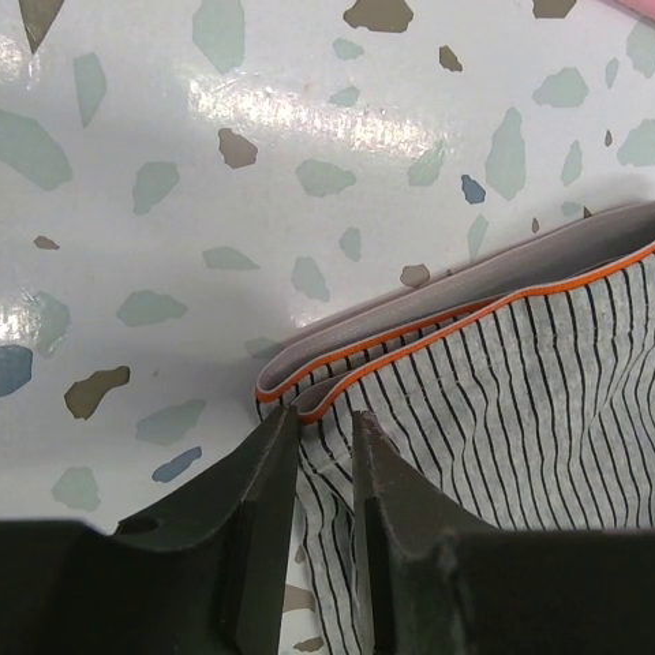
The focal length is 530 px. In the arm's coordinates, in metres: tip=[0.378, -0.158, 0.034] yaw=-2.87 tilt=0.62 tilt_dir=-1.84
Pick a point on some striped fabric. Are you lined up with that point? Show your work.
Striped fabric: pixel (526, 395)
Going straight down, the gripper lands at: (314, 404)
Offset right in the image: about 0.077 m
Offset up in the image: about -0.009 m
Image right, in the arm's axes = (cos(yaw), sin(yaw)) = (cos(-2.87), sin(-2.87)) = (-0.963, -0.268)
Image up, in the arm's axes = (-sin(yaw), cos(yaw)) = (0.268, -0.963)
Move = offset right * image right + offset up * image up = 0.077 * (-0.963, -0.268) + (-0.009) * (0.268, -0.963) = (-0.077, -0.012) m
New position = tip + move = (0.378, -0.158) + (-0.077, -0.012) = (0.301, -0.170) m
Length of the move = sqrt((-0.077)^2 + (-0.012)^2) = 0.078 m
Lined up (within 0.02 m)? 0.078 >= 0.02, so no
